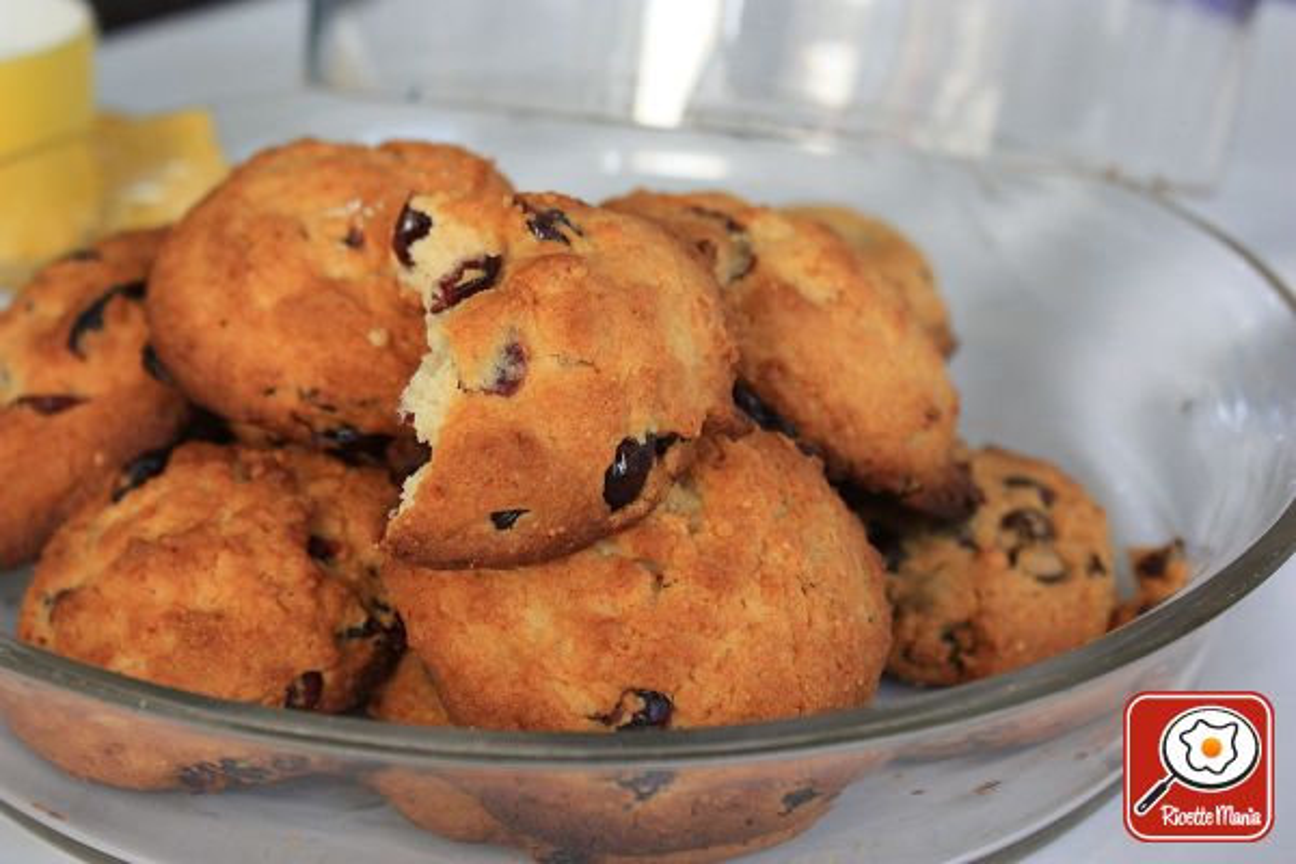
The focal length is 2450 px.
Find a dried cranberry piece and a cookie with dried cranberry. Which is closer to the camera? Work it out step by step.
Dried cranberry piece: at (98, 314), depth ≈ 39.5 cm
Cookie with dried cranberry: at (670, 610), depth ≈ 33.3 cm
Comparison: 33.3 < 39.5
Closer to the camera: cookie with dried cranberry
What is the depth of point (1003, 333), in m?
0.499
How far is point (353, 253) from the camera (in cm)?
37.5
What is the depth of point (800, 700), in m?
0.332
